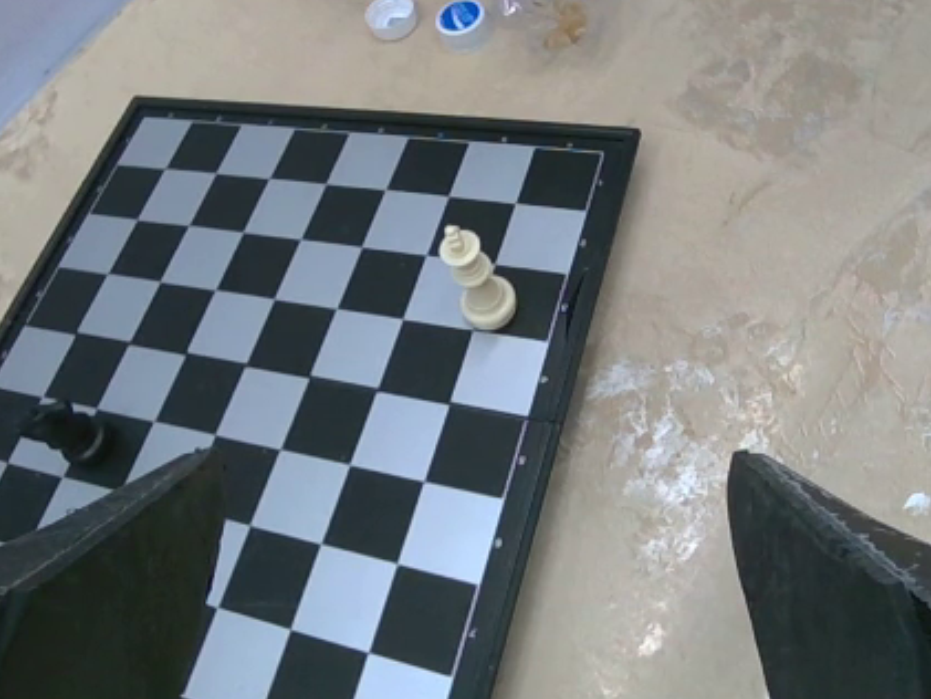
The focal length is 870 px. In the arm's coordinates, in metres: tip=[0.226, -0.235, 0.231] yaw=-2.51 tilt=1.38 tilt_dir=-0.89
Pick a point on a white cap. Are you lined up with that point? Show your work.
White cap: pixel (390, 16)
Spot straight below the gripper: (634, 670)
Error right in the picture ≈ -0.120 m
Error up in the picture ≈ 0.379 m
Picture right, in the arm's axes = (cos(yaw), sin(yaw)) = (cos(-2.51), sin(-2.51)) = (-0.807, -0.590)
Picture up, in the arm's axes = (-sin(yaw), cos(yaw)) = (0.590, -0.807)
Move = error right × picture right + error up × picture up = -0.120 × (-0.807, -0.590) + 0.379 × (0.590, -0.807) = (0.320, -0.235) m
Goal = tip + move = (0.226, -0.235) + (0.320, -0.235) = (0.546, -0.470) m
Distance to move = √(0.320² + (-0.235)²) = 0.397 m
Lined up (within 0.02 m)? 0.397 ≥ 0.02, so no
